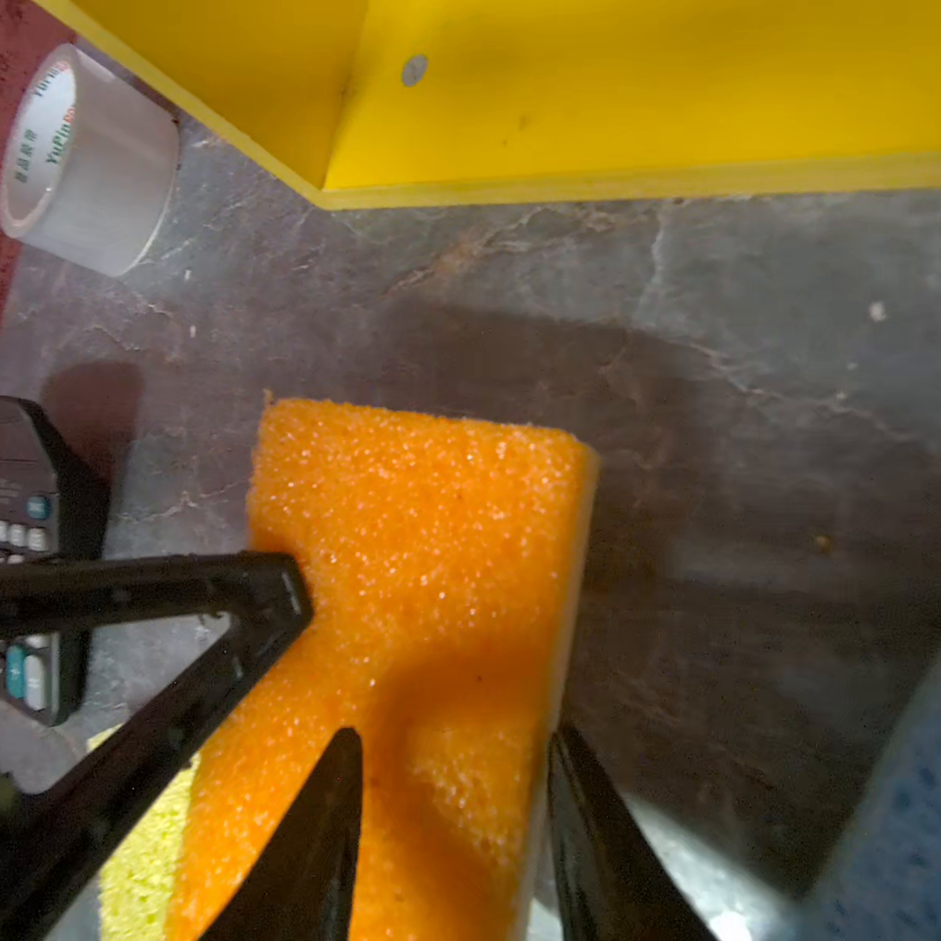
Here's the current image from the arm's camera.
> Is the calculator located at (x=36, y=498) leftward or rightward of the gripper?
Pretty sure it's left.
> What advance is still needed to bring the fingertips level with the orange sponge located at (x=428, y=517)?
Around 2.2 cm forward.
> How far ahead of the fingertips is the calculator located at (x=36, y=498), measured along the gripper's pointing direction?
15.2 cm or so.
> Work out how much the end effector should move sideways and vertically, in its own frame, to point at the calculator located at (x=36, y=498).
The gripper should go 18.9 cm left and 4.0 cm down.
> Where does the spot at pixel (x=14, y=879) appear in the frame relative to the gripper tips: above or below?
In the frame, the spot at pixel (x=14, y=879) is below the gripper tips.
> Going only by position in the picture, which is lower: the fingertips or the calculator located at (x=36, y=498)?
The fingertips are lower in the picture.
